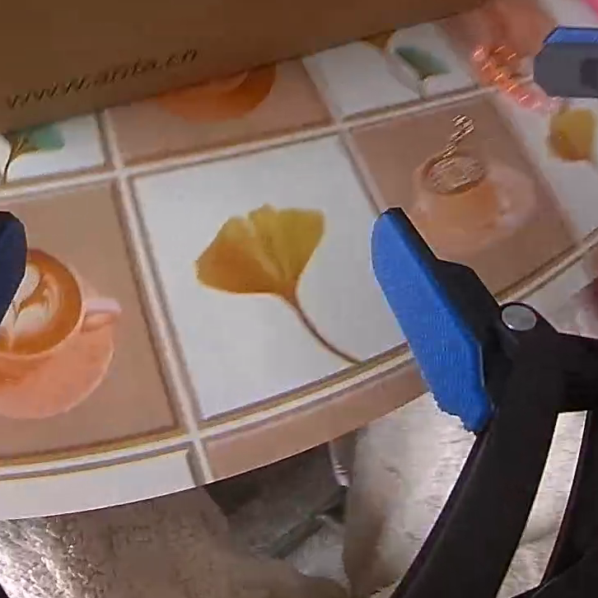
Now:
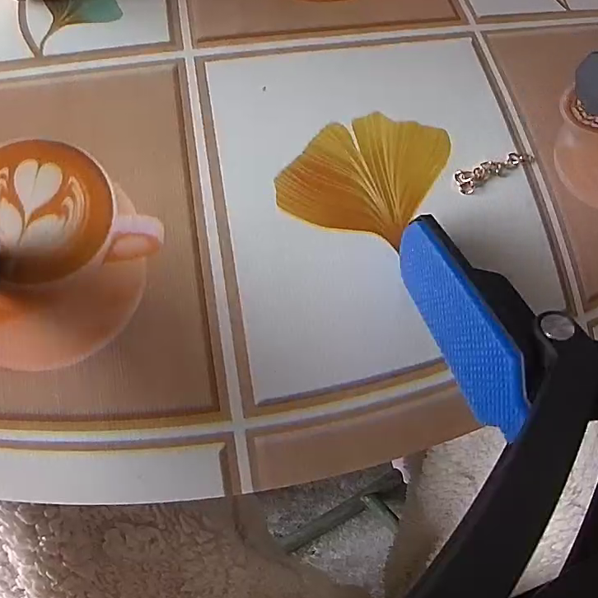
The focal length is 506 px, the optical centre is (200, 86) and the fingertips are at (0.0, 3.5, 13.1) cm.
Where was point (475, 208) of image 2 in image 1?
[343, 272]
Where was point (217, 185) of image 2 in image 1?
[154, 270]
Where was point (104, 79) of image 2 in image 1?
[58, 197]
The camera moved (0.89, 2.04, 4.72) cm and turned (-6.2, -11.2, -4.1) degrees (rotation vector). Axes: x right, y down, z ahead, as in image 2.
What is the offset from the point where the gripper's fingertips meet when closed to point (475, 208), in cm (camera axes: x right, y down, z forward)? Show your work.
In image 1: (343, 272)
Lens distortion: too large to triangulate
Depth by eye ≈ 11.9 cm
Right of the camera ≈ 7.4 cm
Down from the camera ≈ 3.3 cm
Offset = (right, down, depth) − fingertips = (7.4, 3.3, 11.9) − (0.0, 3.5, 13.1) = (7.4, -0.2, -1.2) cm
Is that point where the fingertips would close? no
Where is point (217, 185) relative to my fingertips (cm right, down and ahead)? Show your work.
In image 1: (154, 270)
Lens distortion: too large to triangulate
Depth by eye ≈ 12.5 cm
Right of the camera = (x − centre x) × depth ÷ focal length = (217 − 200) × 12.5 ÷ 506 = 0.4 cm
Down from the camera = (y − centre y) × depth ÷ focal length = (185 − 86) × 12.5 ÷ 506 = 2.4 cm
Offset = (right, down, depth) − fingertips = (0.4, 2.4, 12.5) − (0.0, 3.5, 13.1) = (0.4, -1.1, -0.6) cm
Is that point where the fingertips would close? maybe
